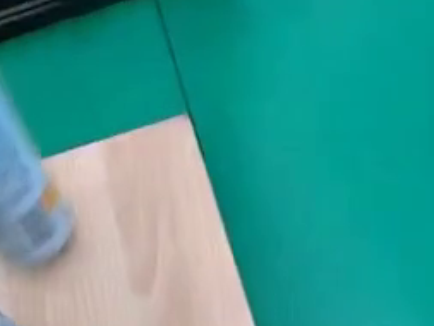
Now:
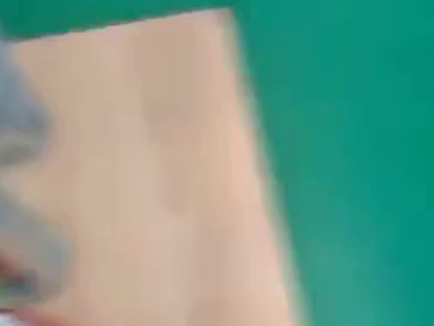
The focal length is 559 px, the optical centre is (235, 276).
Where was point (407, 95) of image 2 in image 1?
[385, 163]
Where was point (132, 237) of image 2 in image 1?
[101, 324]
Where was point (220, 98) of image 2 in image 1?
[186, 186]
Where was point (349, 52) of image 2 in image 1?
[321, 136]
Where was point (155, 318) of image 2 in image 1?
out of view
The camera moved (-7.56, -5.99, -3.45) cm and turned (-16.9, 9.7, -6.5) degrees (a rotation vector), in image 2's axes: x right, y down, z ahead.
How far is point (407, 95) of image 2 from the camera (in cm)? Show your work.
Same point in image 1: (385, 163)
Lens distortion: small
Corrected for the turn = (385, 163) rotated by (16.9, -9.7, 6.5) degrees = (319, -3)
Shift in y = -3 − 95 = -98 px
Pixels from centre = -3 − 276 = -279 px
Depth = (focal length × move down − pixels from centre × move ahead) ÷ shift = (559 × (-5.99) − (-279) × (-3.45)) ÷ (-98) = (-3348.41 − 962.55) ÷ (-98) = -4310.96 ÷ (-98) = 44.0 cm
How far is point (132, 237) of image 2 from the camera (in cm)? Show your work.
Same point in image 1: (101, 324)
Lens distortion: small
Corrected for the turn = (101, 324) rotated by (16.9, -9.7, 6.5) degrees = (-5, 132)
Shift in x = -5 − 132 = -137 px
Pixels from centre = -5 − 235 = -240 px
Depth = (focal length × move right − pixels from centre × move ahead) ÷ shift = (559 × (-7.56) − (-240) × (-3.45)) ÷ (-137) = (-4226.04 − 828) ÷ (-137) = -5054.04 ÷ (-137) = 36.9 cm
